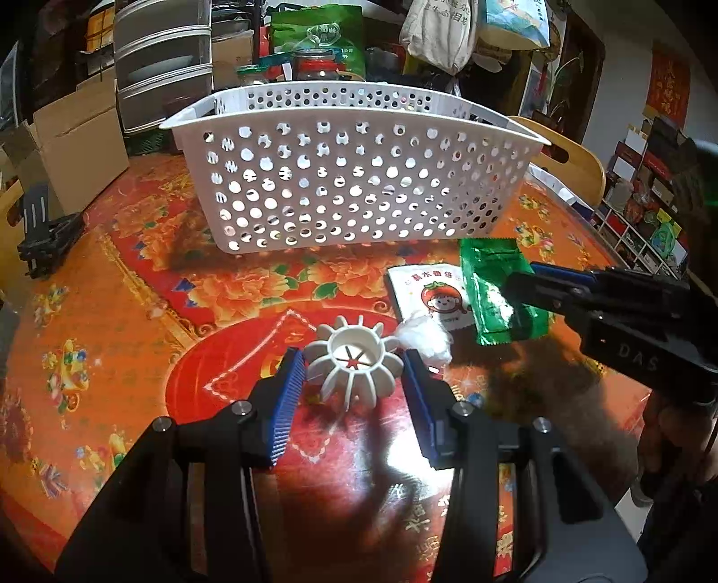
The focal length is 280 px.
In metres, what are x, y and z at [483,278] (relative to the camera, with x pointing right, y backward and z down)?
(0.081, -0.157, -0.003)

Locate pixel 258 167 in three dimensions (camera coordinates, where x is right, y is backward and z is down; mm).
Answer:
(-56, -153, -71)

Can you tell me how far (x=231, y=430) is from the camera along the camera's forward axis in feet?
0.21

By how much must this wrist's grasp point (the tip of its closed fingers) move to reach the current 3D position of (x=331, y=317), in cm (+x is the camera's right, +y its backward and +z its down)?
(-1.3, -5.8, -1.2)

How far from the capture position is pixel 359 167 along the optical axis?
0.17 metres

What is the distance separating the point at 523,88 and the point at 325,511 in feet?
8.31

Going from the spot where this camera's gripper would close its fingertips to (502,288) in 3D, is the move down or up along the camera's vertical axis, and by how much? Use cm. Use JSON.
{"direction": "up", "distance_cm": 3.2}

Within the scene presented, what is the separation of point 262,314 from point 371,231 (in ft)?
0.34

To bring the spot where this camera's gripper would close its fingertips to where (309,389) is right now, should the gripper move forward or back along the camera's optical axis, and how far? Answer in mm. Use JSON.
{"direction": "forward", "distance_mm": 20}

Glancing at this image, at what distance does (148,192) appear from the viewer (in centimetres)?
30.7

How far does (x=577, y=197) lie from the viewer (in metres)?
0.51

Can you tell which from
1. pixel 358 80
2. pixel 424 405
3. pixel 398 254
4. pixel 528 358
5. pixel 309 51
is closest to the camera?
pixel 424 405

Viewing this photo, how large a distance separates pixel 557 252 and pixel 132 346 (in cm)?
44.0

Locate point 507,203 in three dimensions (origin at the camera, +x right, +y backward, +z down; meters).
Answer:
(0.144, -0.217, -0.074)

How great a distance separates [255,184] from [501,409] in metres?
0.21

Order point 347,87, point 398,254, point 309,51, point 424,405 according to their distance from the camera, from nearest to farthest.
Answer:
point 424,405
point 398,254
point 347,87
point 309,51

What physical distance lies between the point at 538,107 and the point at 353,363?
2562 mm

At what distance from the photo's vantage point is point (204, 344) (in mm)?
164

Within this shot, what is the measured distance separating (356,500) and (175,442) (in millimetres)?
99

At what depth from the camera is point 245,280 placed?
0.21 meters

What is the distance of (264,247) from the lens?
0.681 feet

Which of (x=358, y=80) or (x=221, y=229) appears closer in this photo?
(x=221, y=229)

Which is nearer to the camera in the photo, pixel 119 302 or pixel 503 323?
pixel 503 323

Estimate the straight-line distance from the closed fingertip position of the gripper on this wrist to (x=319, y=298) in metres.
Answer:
0.08

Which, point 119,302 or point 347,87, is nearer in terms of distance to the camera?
point 119,302

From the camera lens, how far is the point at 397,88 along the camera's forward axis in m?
0.29

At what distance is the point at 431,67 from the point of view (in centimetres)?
76.5
